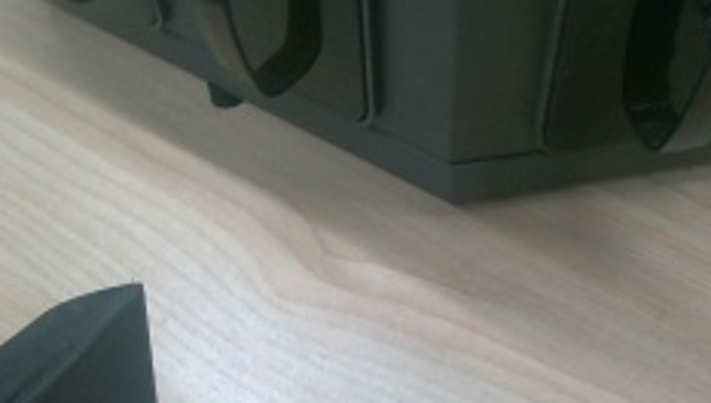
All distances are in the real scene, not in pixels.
**Question:** Quick check: how far is the spot at [105, 154] from the spot at [477, 141]?
**Answer:** 0.147m

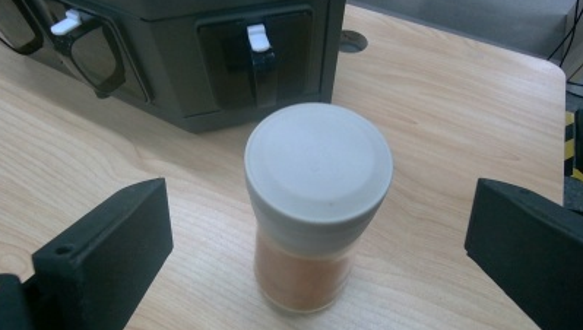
**Question:** Quick check: how far is the spot at [265, 92] from the spot at [494, 307]?
**Answer:** 0.203m

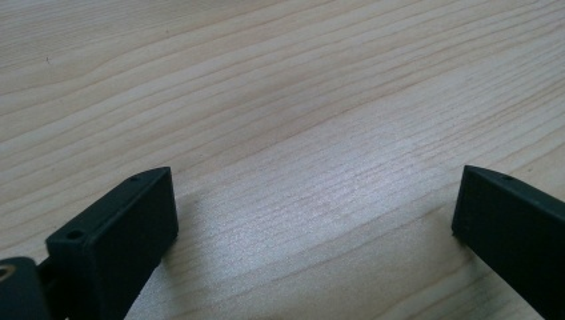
**Question:** Quick check: how far is the spot at [12, 211] from the spot at [487, 126]?
**Answer:** 0.213m

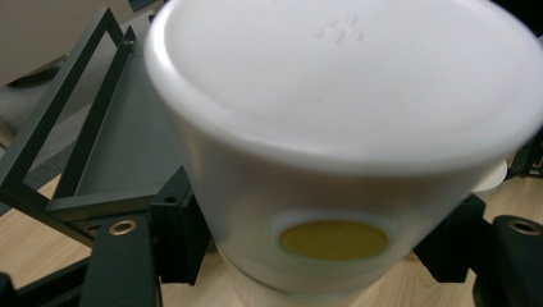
**Question:** Quick check: how far is the spot at [62, 182] from the spot at [333, 42]?
**Answer:** 0.281m

